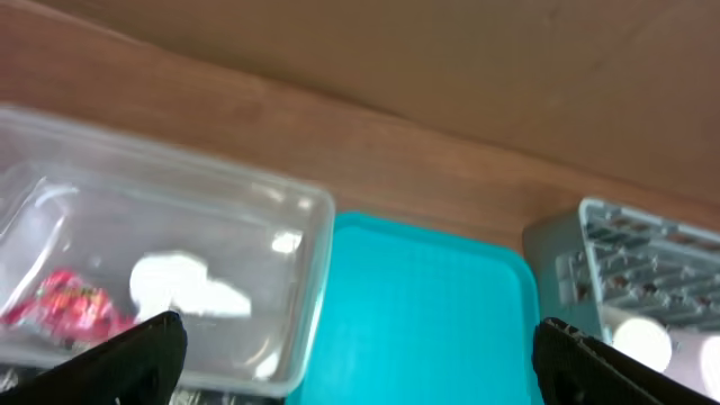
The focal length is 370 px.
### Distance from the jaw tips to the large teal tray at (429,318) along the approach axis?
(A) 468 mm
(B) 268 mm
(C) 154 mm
(B) 268 mm

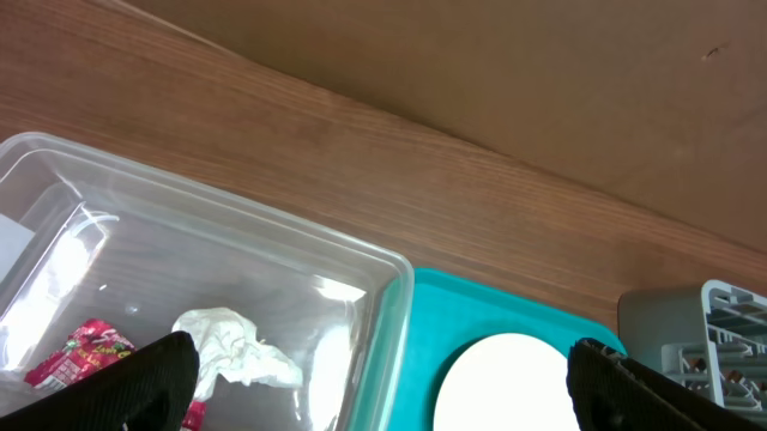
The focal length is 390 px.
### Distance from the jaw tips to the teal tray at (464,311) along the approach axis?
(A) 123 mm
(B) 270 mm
(B) 270 mm

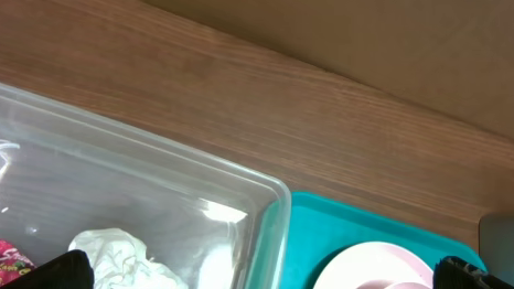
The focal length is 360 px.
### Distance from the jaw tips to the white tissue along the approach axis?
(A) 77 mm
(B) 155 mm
(B) 155 mm

